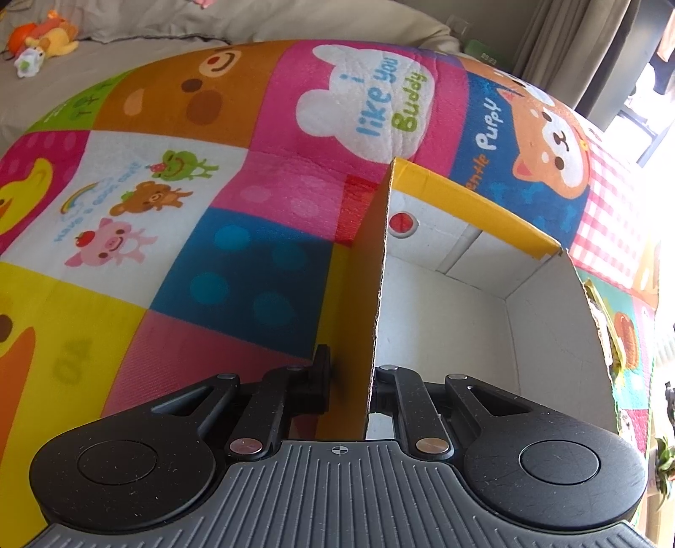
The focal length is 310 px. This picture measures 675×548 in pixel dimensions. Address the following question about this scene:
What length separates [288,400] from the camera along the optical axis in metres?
0.088

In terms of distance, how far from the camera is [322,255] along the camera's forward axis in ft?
0.735

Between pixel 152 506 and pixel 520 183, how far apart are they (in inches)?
15.25

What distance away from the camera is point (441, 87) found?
0.919ft

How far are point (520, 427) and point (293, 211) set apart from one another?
0.717 ft

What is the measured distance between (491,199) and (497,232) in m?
0.141

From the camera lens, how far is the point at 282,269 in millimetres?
205

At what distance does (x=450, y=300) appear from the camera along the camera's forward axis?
0.698 feet

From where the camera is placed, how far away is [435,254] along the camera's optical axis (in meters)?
0.215

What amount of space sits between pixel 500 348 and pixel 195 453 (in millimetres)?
206

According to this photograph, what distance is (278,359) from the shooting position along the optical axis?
0.548 feet

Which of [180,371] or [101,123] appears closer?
[180,371]

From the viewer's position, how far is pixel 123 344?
0.467ft

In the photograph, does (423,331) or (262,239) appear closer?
(423,331)

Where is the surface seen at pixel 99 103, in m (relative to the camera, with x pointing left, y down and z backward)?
(0.285, -0.209, -0.245)

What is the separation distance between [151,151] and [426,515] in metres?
0.348

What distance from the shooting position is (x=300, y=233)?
0.231 meters

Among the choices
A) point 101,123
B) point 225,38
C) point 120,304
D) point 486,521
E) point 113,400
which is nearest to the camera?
point 486,521

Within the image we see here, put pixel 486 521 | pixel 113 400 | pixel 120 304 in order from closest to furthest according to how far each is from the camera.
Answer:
pixel 486 521, pixel 113 400, pixel 120 304

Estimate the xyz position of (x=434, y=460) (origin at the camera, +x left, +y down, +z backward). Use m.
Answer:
(-0.020, 0.038, -0.057)

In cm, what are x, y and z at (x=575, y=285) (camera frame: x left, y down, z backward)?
(-15.7, 0.3, -16.9)

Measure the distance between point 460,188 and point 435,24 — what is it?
0.837 metres

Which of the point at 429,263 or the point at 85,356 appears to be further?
the point at 429,263
